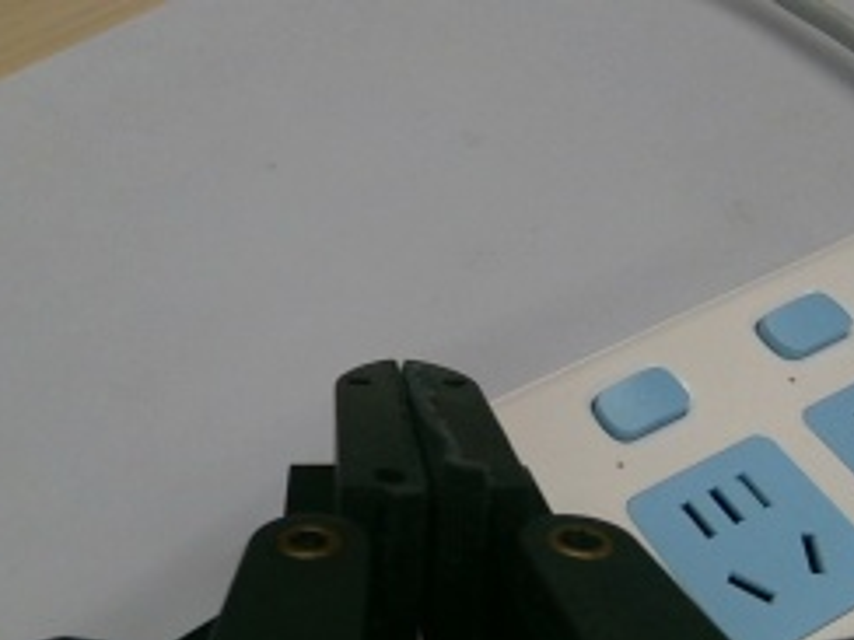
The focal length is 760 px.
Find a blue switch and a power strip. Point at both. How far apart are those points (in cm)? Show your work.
Blue switch: at (642, 403), depth: about 15.1 cm
Power strip: at (827, 438), depth: about 14.6 cm
Gap across the image: about 3.5 cm
Depth gap = 15.1 - 14.6 = 0.5 cm
Distance = sqrt(gap across the image^2 + depth gap^2) = sqrt(3.5^2 + 0.5^2) = 3.5 cm
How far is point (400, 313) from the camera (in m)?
0.207
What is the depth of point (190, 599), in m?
0.167
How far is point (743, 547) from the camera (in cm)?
13.6
